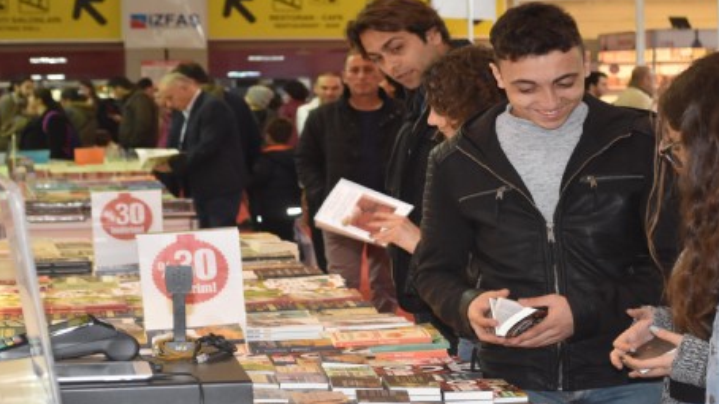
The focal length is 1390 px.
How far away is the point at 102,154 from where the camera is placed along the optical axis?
1019 cm

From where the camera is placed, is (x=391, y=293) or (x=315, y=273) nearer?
(x=315, y=273)

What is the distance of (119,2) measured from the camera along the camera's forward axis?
1918 centimetres

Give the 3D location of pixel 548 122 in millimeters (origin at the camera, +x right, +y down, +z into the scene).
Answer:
(406, -170, 2961)

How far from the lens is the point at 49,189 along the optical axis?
24.5ft

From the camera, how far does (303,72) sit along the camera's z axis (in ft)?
72.3

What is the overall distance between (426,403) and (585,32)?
53.1ft

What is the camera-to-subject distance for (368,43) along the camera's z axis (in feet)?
13.8

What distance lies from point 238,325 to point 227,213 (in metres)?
6.20

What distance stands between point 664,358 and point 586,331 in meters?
0.42

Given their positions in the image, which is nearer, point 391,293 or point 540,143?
point 540,143

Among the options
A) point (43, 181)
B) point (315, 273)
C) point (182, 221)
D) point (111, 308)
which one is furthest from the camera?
point (43, 181)

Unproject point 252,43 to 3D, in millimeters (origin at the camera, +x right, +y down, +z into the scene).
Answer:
(-1489, -2208, 19438)

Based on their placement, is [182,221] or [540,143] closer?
[540,143]

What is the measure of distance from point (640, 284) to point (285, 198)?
276 inches

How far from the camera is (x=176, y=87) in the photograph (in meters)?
9.44

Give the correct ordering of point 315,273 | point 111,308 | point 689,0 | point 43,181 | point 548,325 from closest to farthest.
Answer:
point 548,325 < point 111,308 < point 315,273 < point 43,181 < point 689,0

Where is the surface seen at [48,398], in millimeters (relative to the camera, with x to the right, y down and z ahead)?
(-292, 185, 1311)

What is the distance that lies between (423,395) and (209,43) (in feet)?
56.5

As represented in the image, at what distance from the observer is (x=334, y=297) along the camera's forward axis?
395 centimetres

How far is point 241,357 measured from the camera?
116 inches

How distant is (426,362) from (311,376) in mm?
358

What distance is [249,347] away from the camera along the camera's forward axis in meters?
3.12
